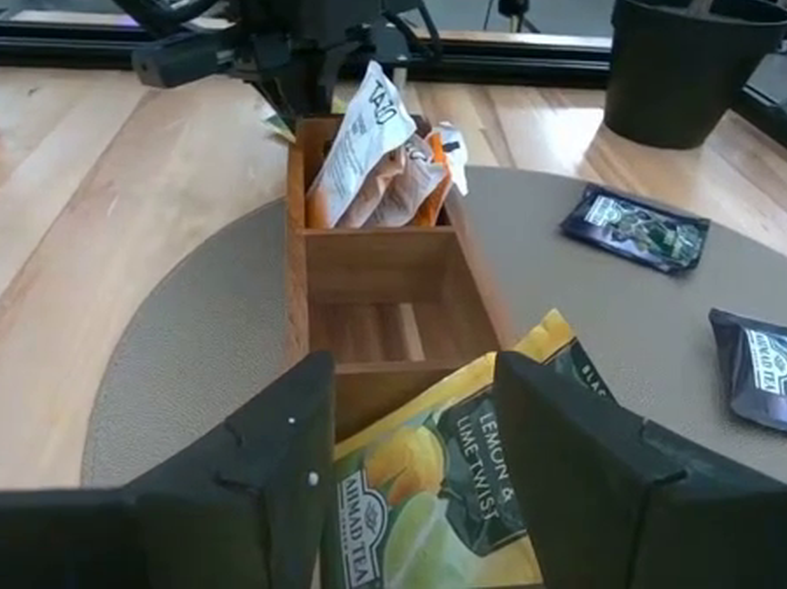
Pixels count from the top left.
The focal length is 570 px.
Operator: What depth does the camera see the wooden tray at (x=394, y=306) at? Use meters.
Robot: about 0.260 m
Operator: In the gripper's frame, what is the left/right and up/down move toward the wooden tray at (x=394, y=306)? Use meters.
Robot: 0.001 m right, then 0.048 m down
